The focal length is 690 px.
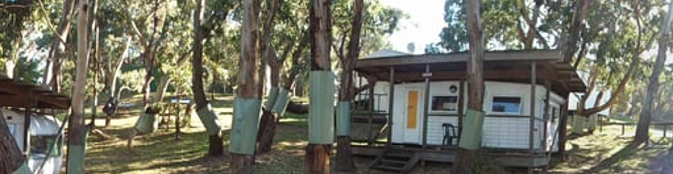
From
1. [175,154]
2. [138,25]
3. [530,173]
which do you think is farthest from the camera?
[138,25]

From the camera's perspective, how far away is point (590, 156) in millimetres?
19452

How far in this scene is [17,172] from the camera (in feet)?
23.7

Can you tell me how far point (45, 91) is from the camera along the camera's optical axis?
12665 mm

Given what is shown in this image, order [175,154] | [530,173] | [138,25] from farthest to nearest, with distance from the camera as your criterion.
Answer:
[138,25] → [175,154] → [530,173]

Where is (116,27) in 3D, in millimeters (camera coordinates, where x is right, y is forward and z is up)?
(-8106, 25691, 2195)

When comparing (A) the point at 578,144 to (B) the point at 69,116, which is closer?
(B) the point at 69,116

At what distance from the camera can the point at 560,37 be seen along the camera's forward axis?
79.8 ft

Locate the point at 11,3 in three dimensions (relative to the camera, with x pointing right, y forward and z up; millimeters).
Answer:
(-7760, 16654, 1985)

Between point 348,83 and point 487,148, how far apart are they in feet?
11.5

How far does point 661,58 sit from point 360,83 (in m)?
12.1

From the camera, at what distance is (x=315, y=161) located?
8.58 m

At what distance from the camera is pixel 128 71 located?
4571cm

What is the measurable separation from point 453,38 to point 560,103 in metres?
7.04

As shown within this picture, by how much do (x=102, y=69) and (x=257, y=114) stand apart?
3245 cm

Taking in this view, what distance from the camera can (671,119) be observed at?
5572 centimetres

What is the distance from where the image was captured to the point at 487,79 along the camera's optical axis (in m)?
16.0

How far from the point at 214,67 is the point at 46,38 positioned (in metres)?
7.79

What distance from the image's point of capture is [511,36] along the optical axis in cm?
2941

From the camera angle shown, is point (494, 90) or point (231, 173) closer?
point (231, 173)

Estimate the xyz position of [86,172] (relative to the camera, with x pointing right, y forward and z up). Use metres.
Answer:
(-6.22, 17.16, -2.12)

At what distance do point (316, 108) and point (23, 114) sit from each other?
27.0 feet

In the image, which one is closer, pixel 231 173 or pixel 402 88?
pixel 231 173
